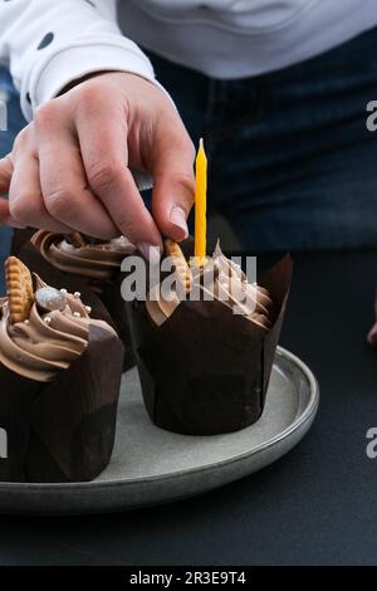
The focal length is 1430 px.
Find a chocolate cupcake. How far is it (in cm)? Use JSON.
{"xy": [207, 345], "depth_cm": 68.4}
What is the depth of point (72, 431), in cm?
64.3
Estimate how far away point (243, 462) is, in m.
0.629
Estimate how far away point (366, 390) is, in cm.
72.4
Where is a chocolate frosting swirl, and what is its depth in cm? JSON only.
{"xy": [219, 289], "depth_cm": 69.3}
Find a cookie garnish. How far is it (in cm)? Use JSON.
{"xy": [179, 263], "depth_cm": 70.0}
